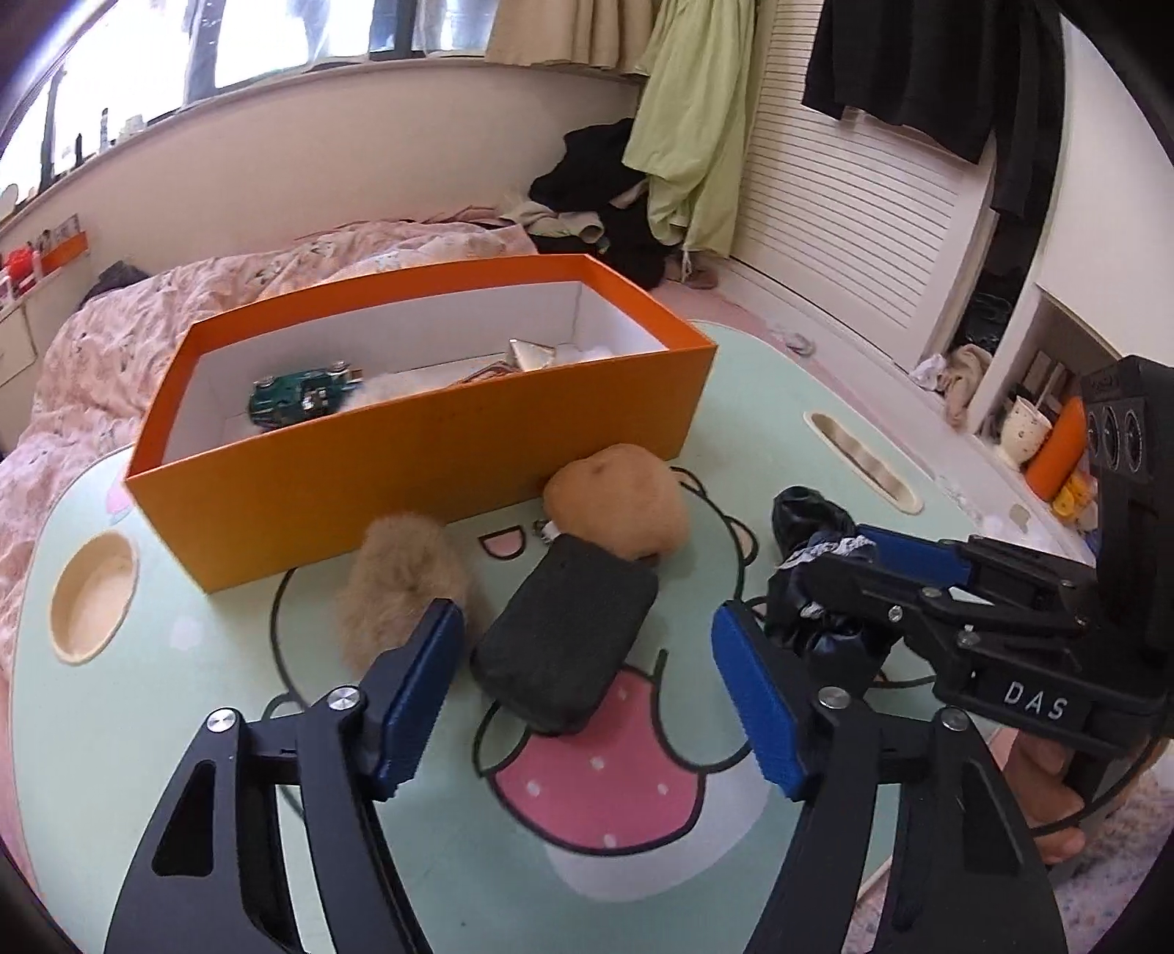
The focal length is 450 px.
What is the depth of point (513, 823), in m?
0.107
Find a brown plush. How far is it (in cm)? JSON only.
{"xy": [616, 505], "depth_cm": 16.3}
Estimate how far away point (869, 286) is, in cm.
70.0
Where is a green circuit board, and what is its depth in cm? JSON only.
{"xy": [296, 396], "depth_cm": 18.7}
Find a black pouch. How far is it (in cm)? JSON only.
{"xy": [565, 646], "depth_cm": 12.5}
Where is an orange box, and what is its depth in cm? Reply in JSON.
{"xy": [412, 448], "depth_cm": 14.2}
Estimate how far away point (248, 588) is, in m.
0.143
